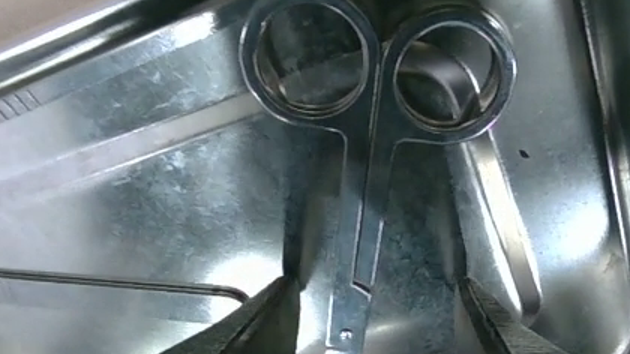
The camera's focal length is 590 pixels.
> Along the line the hand is pointing, how far ahead of the fingertips does the shiny rectangular steel tray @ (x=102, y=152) lie?
1.3cm
> need to line the fingers up with the shiny rectangular steel tray, which way, left or right?
left
